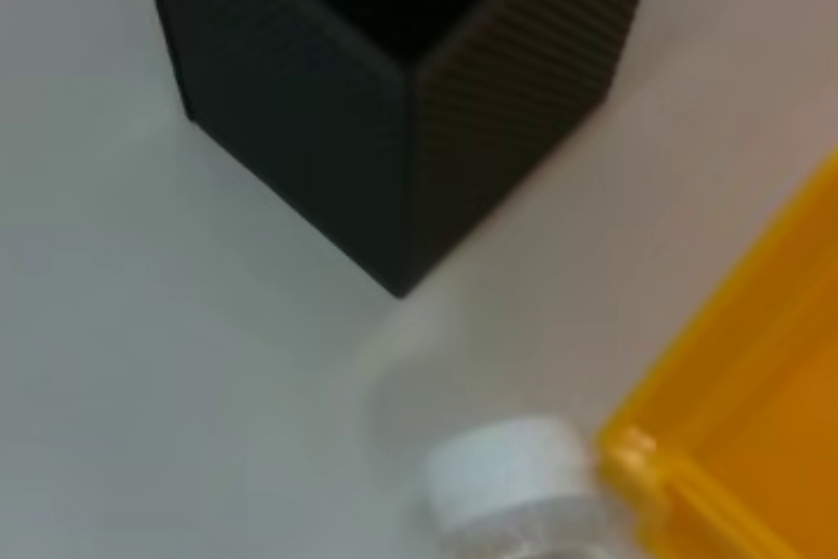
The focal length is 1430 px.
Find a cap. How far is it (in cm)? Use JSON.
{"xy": [510, 465], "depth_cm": 28.4}
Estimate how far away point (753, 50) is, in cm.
33.6
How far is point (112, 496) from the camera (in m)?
0.317
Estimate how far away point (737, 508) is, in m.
0.221
